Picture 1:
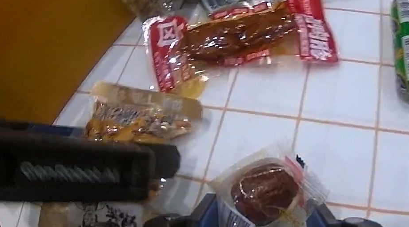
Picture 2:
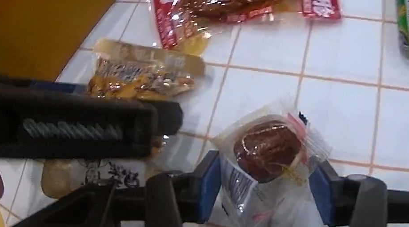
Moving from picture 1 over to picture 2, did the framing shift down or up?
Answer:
Down
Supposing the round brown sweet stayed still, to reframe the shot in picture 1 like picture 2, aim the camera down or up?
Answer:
Down
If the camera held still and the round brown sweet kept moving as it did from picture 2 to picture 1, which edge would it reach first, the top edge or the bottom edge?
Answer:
The bottom edge
